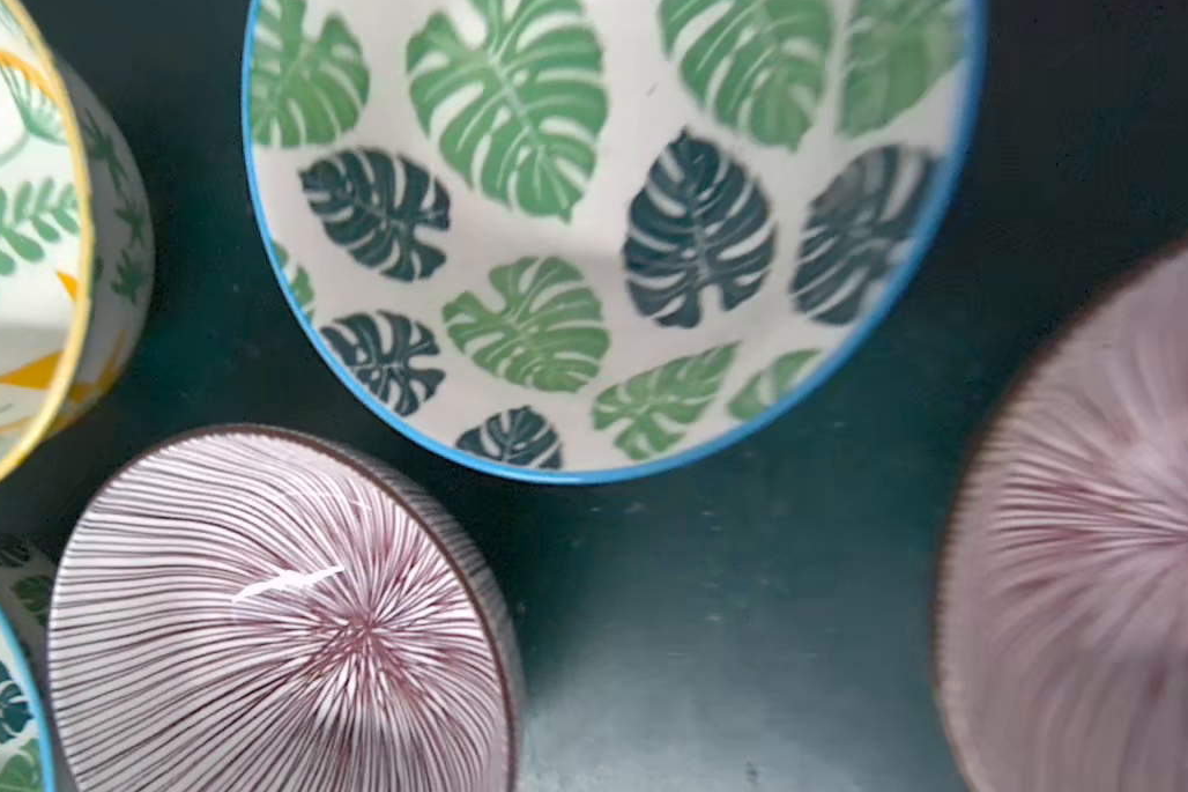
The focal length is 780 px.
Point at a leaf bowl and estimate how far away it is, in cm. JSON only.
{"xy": [613, 68], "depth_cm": 17.0}
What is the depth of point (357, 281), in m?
0.157
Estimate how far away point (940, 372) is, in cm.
16.8
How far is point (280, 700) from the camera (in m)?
0.194
